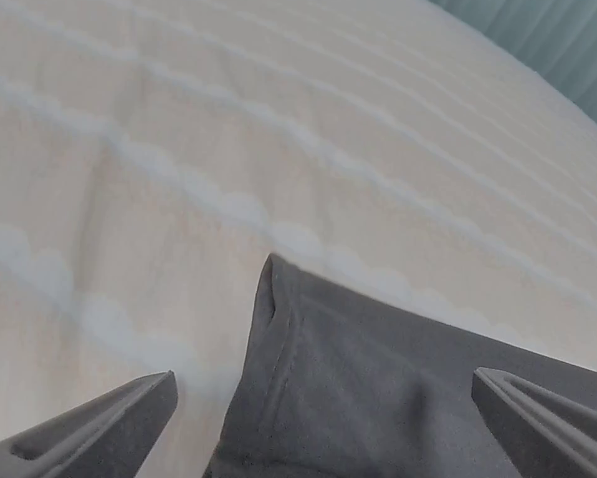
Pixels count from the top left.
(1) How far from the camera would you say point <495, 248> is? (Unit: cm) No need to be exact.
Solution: It's roughly 21 cm from the lens.
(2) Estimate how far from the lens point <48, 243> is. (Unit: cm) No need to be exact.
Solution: Close to 12 cm.
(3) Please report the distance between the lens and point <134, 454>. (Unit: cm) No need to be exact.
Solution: Estimated at 7 cm.
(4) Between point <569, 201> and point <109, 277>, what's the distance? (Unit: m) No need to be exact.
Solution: Roughly 0.45 m.
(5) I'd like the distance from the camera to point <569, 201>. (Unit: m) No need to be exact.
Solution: Maybe 0.32 m.
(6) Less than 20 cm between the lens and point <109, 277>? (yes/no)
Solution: Yes
